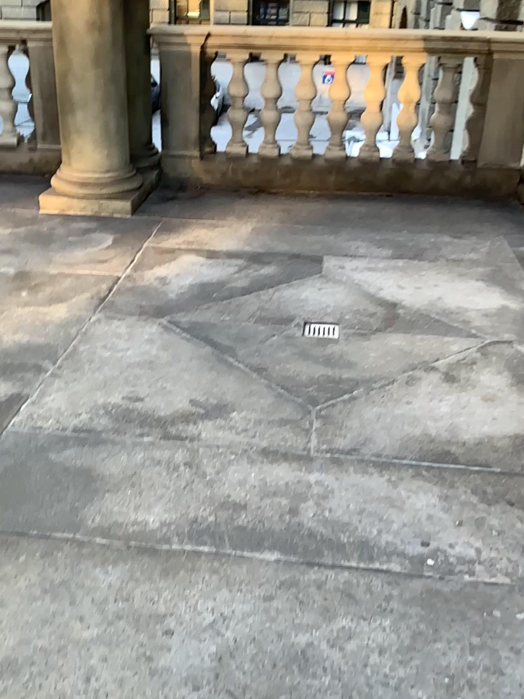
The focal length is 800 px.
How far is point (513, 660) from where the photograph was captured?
5.74 feet

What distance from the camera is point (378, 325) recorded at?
11.2 feet

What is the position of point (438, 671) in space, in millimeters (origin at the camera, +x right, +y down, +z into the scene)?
(376, 687, 1719)

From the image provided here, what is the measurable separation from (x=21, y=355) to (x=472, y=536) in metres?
1.79

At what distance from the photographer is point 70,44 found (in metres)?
4.57

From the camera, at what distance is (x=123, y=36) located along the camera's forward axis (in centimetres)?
466

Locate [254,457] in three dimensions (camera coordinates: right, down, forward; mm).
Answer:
(-23, 331, 2447)

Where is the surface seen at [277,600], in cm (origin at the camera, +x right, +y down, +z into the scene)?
(4, 60, 190)

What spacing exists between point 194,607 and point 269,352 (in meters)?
1.42

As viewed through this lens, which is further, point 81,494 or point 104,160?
point 104,160

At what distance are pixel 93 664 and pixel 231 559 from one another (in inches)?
18.0

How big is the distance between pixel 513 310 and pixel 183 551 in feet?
7.00

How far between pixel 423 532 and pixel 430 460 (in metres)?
0.36

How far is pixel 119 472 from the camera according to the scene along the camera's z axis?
7.71ft

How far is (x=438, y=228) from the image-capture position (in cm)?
476

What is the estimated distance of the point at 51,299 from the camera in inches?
140

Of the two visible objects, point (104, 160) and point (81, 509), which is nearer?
point (81, 509)

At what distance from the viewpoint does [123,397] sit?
2765mm

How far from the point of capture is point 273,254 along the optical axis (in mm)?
4211

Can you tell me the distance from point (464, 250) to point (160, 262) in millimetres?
1649
